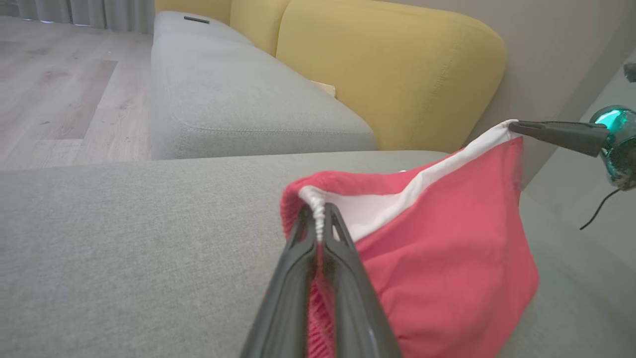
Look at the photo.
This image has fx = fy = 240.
Query: Does the surface at (51,132) lie farther from the camera than the surface at (555,343)?
Result: yes
Query: Between the surface at (539,55) and the surface at (138,90), what's closest to the camera?
Result: the surface at (539,55)
Query: Looking at this photo, what's the depth of the surface at (560,170), in millimetres?
Result: 837 millimeters
Query: Looking at this photo, would you say the surface at (109,242) is nearer to the camera than the surface at (267,55)?
Result: yes
Query: How far apart are the surface at (539,55) and the surface at (267,55) in real space, point to point, in millimetres?
Result: 1083 millimeters
Query: The surface at (109,242) to the surface at (560,170), how far, in millimetres?
Result: 1228 millimeters
